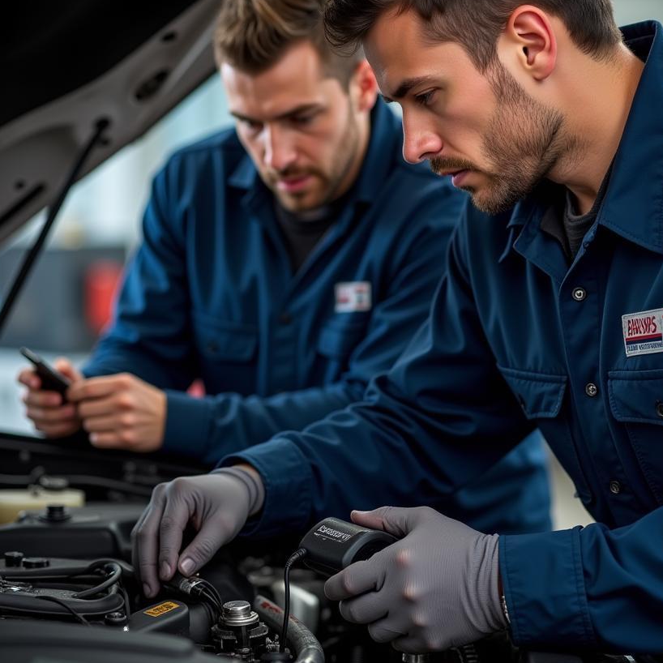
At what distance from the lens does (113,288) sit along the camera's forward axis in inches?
221

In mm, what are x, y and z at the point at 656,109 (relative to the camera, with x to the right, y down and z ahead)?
(346, -237, 1110)

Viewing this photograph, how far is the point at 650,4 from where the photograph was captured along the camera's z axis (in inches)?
229

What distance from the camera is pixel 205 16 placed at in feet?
5.40

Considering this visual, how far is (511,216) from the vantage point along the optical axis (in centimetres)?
130

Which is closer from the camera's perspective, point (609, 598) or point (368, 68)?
point (609, 598)

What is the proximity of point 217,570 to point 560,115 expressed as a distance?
653mm

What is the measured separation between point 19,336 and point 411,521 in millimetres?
4966

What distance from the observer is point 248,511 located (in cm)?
128

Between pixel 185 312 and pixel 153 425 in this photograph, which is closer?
pixel 153 425

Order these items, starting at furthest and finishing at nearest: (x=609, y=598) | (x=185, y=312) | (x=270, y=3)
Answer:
1. (x=185, y=312)
2. (x=270, y=3)
3. (x=609, y=598)

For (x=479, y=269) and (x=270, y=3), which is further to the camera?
(x=270, y=3)

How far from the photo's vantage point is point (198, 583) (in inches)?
43.4

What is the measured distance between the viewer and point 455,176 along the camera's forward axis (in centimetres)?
117

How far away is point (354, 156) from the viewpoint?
5.82 ft

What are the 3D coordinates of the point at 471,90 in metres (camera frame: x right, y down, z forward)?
(0.15, -0.25, 1.09)

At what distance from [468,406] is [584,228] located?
305 mm

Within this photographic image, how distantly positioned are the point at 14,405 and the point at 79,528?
4612mm

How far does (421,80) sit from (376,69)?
76mm

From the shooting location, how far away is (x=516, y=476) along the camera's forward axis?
179 centimetres

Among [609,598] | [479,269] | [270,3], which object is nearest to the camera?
[609,598]

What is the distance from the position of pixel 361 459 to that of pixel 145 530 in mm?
307

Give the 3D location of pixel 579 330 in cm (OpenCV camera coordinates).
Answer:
(28, 0, 117)
